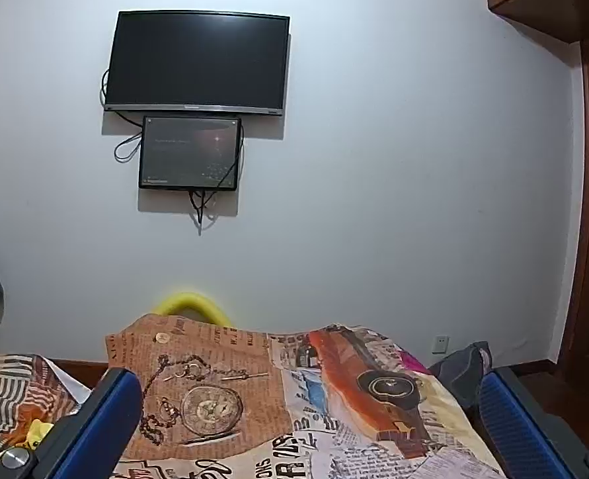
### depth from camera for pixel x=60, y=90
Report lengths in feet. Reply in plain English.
In this image, the depth of pixel x=60, y=90 is roughly 4.9 ft.

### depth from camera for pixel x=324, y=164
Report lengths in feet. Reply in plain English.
In this image, the depth of pixel x=324, y=164 is roughly 5.7 ft.

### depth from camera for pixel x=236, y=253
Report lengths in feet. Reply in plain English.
In this image, the depth of pixel x=236, y=253 is roughly 5.6 ft.

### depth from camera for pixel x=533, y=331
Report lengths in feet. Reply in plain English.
In this image, the depth of pixel x=533, y=331 is roughly 6.8 ft.

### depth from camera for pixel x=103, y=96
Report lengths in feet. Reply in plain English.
In this image, the depth of pixel x=103, y=96 is roughly 5.0 ft.

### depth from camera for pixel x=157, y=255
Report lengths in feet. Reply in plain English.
In this image, the depth of pixel x=157, y=255 is roughly 5.4 ft.

